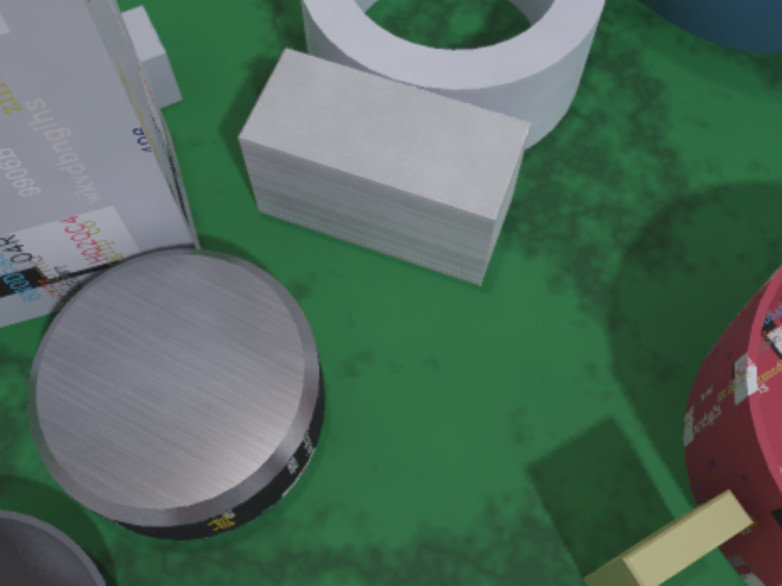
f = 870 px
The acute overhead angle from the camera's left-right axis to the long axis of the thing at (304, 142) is 20°.
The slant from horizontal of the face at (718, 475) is 88°.
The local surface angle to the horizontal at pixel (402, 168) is 0°.
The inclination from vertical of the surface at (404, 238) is 0°.
